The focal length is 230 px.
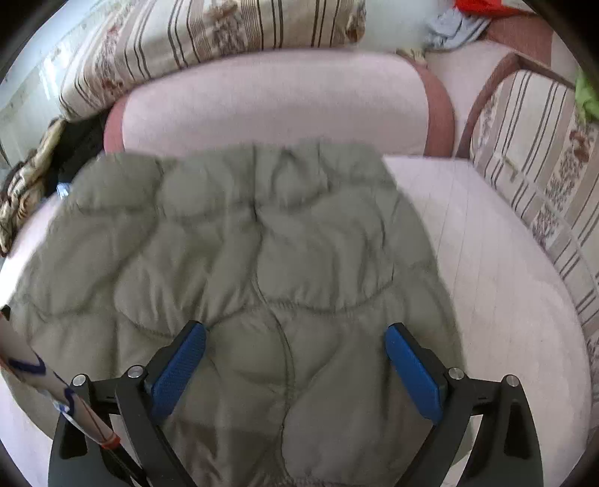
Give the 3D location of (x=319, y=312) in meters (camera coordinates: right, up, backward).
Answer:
(0.014, -0.031, -0.128)

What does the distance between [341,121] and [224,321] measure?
39.5 centimetres

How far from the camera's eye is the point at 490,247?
9.67 inches

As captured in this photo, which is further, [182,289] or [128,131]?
[128,131]

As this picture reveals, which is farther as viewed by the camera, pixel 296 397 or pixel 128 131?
pixel 128 131

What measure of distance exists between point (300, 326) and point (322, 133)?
374mm

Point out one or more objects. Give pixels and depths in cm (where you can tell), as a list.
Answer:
- striped floral cushion (195, 41)
- pale pink ribbed bed sheet (486, 284): 21.0 cm
- puffy olive-green quilted jacket (239, 262)

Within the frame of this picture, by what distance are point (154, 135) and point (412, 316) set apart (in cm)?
49.1

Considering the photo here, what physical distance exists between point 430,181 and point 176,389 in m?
0.441

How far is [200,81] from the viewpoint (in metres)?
0.310

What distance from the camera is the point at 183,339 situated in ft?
0.291

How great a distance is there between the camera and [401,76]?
0.322 metres

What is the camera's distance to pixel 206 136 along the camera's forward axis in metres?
0.359

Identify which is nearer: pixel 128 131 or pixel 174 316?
pixel 174 316

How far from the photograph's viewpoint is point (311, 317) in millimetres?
126

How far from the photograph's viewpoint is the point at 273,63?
31.2 centimetres

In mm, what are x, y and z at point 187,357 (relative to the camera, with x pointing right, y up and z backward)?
(-47, -43, -85)

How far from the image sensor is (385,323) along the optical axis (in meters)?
0.120
